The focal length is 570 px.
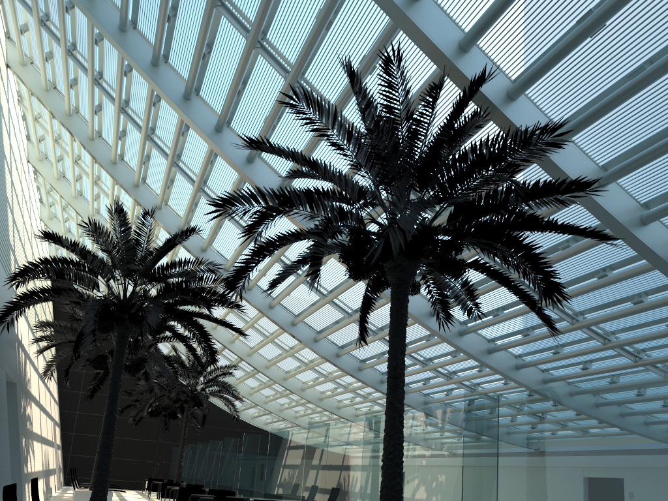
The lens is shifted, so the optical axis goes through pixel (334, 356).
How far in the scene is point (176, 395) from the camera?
22642mm

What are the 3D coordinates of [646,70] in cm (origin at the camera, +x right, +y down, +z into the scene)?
(383, -350, 696)

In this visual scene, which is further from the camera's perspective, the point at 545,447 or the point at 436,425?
the point at 436,425

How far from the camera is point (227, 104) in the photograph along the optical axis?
1196 centimetres

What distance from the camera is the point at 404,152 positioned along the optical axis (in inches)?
262

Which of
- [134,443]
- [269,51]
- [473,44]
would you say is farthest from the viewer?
[134,443]

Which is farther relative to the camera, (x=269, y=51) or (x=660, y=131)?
(x=269, y=51)

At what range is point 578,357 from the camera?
46.3 feet

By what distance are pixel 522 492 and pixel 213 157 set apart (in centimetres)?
1155

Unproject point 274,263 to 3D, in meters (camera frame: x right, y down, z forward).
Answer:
(-1.73, -2.69, 16.46)

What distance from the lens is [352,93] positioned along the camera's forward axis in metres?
9.77

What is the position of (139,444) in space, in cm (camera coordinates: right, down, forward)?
(-1177, 535, 3450)

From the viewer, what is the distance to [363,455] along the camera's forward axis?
944 centimetres

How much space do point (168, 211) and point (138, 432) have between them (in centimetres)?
1980

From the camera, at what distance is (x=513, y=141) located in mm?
6482

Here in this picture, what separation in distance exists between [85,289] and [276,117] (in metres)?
5.07

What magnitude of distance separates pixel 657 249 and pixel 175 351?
20.1 metres

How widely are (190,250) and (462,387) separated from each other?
9.82m

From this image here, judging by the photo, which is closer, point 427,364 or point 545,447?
point 545,447

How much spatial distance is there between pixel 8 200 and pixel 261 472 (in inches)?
400

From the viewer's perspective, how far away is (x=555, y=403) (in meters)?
6.28

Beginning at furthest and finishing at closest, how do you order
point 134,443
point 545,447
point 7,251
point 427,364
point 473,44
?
point 134,443, point 427,364, point 7,251, point 473,44, point 545,447

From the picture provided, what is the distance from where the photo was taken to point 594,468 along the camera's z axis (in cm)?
566
